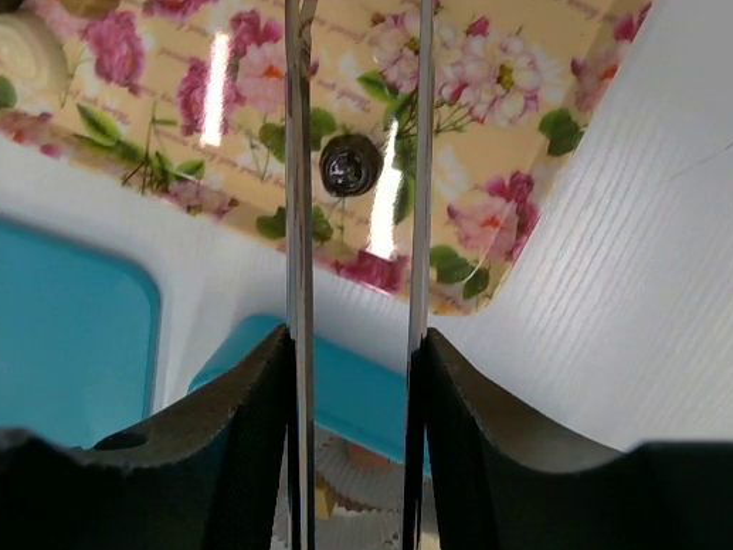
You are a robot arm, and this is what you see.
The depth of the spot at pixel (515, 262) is 24.6 cm.
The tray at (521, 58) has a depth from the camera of 22.5 cm.
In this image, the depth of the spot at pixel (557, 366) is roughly 28.1 cm.
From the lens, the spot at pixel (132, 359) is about 32.9 cm away.
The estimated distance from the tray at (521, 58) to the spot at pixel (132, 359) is 26.6 cm.
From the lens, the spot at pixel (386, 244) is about 26.9 cm away.
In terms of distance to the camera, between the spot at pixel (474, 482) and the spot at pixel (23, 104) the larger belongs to the spot at pixel (23, 104).
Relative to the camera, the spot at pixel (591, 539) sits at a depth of 4.3 cm.
